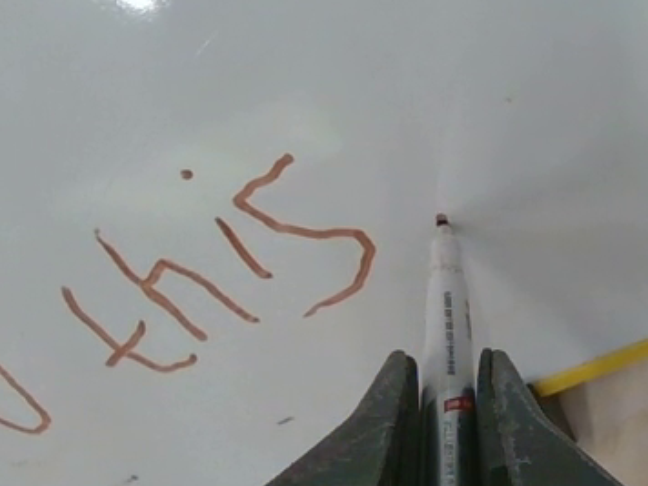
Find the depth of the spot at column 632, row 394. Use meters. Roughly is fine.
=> 0.25 meters
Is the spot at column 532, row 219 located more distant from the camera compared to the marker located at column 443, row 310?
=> yes
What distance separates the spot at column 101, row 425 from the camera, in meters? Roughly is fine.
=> 0.27 meters
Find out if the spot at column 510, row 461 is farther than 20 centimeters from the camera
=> no
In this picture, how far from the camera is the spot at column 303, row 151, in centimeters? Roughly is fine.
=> 21 centimeters
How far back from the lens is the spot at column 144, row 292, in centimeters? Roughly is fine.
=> 24 centimeters
